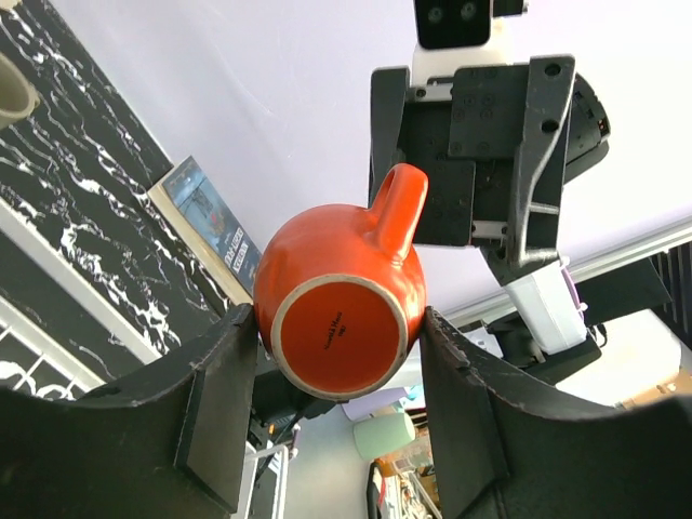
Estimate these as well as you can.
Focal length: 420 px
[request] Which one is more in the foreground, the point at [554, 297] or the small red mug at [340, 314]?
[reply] That would be the small red mug at [340, 314].
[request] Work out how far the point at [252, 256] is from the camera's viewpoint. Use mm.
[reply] Approximately 700 mm.
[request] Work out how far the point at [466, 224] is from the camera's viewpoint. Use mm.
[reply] 239 mm from the camera.
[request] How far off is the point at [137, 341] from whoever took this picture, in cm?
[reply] Its depth is about 27.3 cm.
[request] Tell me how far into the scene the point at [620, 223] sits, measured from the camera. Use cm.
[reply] I'd say 77.6 cm.
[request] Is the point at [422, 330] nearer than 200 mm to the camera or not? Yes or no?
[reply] Yes.
